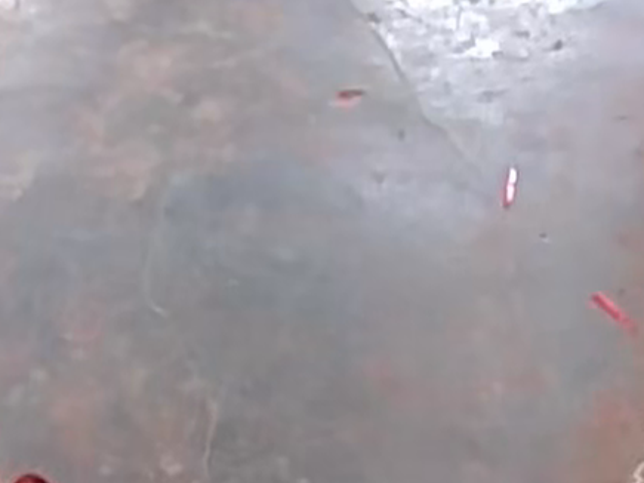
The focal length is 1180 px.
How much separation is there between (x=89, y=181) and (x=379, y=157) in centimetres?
31.1

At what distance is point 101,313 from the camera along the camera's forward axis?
3.621ft

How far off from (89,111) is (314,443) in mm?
561

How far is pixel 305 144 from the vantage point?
131.9 centimetres

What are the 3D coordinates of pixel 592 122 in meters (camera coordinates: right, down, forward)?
(0.304, -0.134, 1.299)

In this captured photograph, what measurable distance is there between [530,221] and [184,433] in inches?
16.29

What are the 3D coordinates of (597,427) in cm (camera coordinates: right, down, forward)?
(23.2, 15.7, 98.4)

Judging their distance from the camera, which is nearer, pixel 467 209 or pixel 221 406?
pixel 221 406

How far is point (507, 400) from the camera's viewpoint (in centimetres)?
101.9

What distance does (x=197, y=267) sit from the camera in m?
1.16

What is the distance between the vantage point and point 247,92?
1.36 m

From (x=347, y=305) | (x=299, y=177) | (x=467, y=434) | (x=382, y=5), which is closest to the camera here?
(x=467, y=434)

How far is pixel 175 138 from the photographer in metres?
1.33

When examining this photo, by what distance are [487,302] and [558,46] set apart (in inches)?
16.36

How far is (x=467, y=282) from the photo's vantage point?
1143 mm

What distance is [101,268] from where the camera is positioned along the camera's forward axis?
116.7 centimetres

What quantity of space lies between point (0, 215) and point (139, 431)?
39.8cm

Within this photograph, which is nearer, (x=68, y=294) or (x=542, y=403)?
(x=542, y=403)

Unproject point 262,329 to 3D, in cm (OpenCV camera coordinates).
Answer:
(-5.4, 8.2, 110.7)

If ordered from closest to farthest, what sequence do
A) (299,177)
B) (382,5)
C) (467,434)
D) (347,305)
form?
(467,434)
(347,305)
(299,177)
(382,5)

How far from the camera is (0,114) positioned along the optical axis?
1439 millimetres

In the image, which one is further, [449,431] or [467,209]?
[467,209]

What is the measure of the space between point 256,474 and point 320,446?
0.06m
